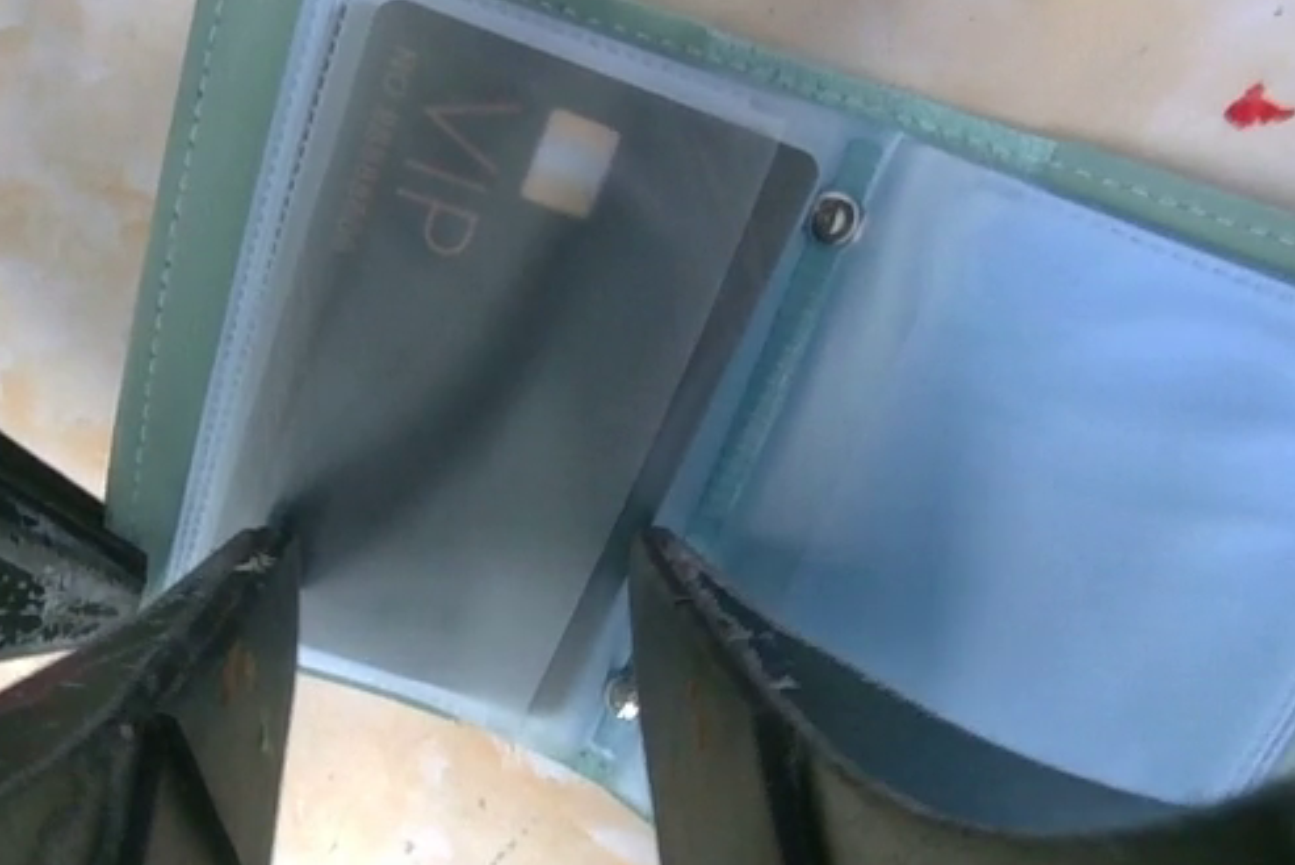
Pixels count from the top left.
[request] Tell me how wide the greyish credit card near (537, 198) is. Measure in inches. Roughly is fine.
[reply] 2 in
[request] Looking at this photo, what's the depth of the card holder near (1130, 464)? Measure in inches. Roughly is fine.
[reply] Its depth is about 5 in.
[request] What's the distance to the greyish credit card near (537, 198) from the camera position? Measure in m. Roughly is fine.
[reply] Depth: 0.14 m.
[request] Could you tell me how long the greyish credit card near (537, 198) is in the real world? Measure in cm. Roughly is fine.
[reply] I'd guess 8 cm.
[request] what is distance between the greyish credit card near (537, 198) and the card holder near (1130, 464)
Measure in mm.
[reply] That's roughly 79 mm.
